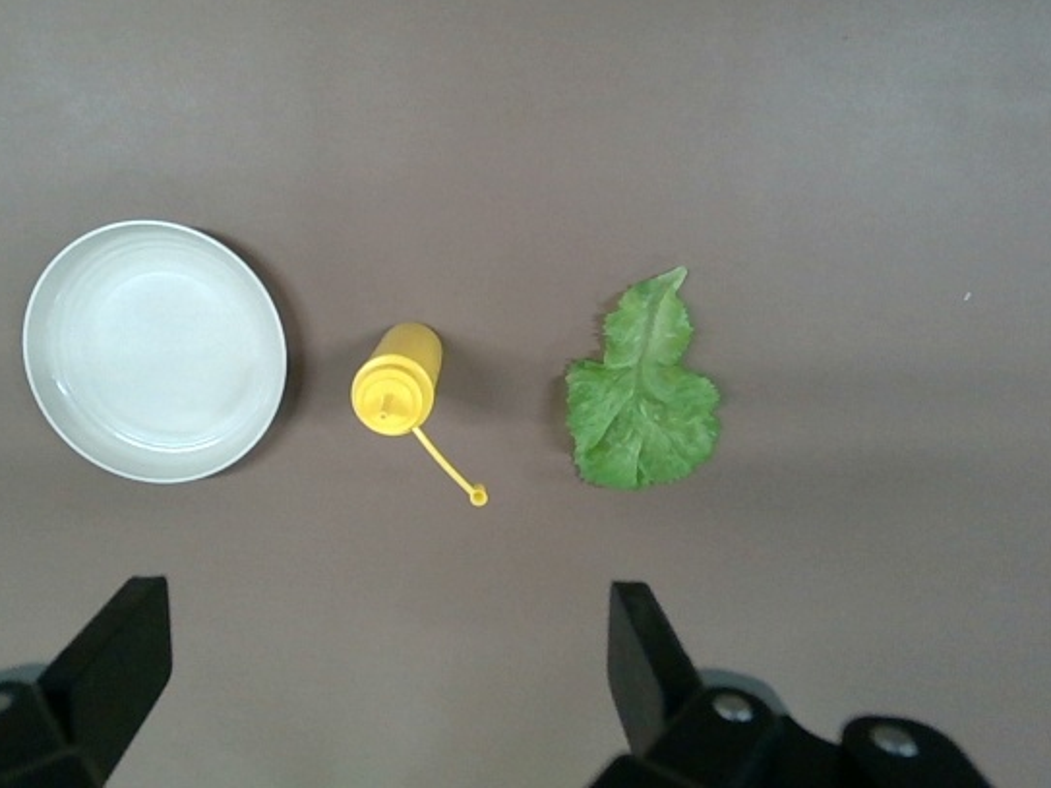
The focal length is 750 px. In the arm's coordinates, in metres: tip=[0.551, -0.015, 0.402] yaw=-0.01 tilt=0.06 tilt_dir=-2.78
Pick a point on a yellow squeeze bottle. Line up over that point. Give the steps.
Yellow squeeze bottle: pixel (397, 378)
Spot straight below the gripper: (454, 333)
Offset right in the picture ≈ -0.028 m
Offset up in the picture ≈ -0.004 m
Picture right, in the arm's axes = (cos(yaw), sin(yaw)) = (cos(-0.01), sin(-0.01)) = (1.000, -0.010)
Picture up, in the arm's axes = (-sin(yaw), cos(yaw)) = (0.010, 1.000)
Move = offset right * picture right + offset up * picture up = -0.028 * (1.000, -0.010) + (-0.004) * (0.010, 1.000) = (-0.028, -0.004) m
Target = tip + move = (0.551, -0.015) + (-0.028, -0.004) = (0.523, -0.019) m
Distance to move = sqrt((-0.028)^2 + (-0.004)^2) = 0.028 m
Already lined up (within 0.02 m)? 0.028 >= 0.02, so no
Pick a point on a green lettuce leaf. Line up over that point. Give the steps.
Green lettuce leaf: pixel (643, 392)
Spot straight below the gripper: (454, 333)
Offset right in the picture ≈ 0.137 m
Offset up in the picture ≈ -0.042 m
Picture right, in the arm's axes = (cos(yaw), sin(yaw)) = (cos(-0.01), sin(-0.01)) = (1.000, -0.010)
Picture up, in the arm's axes = (-sin(yaw), cos(yaw)) = (0.010, 1.000)
Move = offset right * picture right + offset up * picture up = 0.137 * (1.000, -0.010) + (-0.042) * (0.010, 1.000) = (0.137, -0.043) m
Target = tip + move = (0.551, -0.015) + (0.137, -0.043) = (0.688, -0.058) m
Distance to move = sqrt(0.137^2 + (-0.043)^2) = 0.144 m
Already lined up (within 0.02 m)? 0.144 >= 0.02, so no
